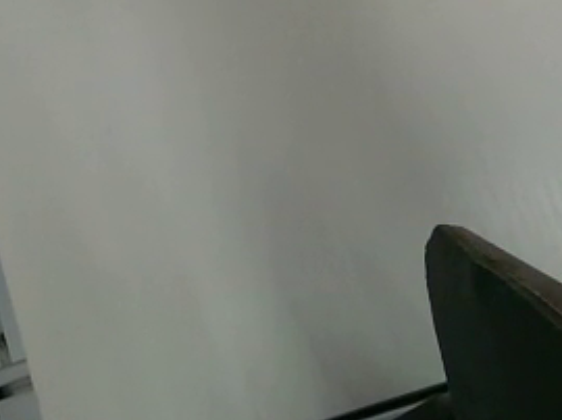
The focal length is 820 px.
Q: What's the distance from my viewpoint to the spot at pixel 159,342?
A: 463mm
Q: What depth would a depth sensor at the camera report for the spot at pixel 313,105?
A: 448mm
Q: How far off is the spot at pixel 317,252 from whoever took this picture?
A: 442mm
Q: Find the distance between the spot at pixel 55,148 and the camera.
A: 491mm
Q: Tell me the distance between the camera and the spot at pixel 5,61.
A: 505mm
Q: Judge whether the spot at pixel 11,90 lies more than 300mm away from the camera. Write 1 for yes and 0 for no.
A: 1
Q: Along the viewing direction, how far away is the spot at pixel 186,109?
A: 468mm
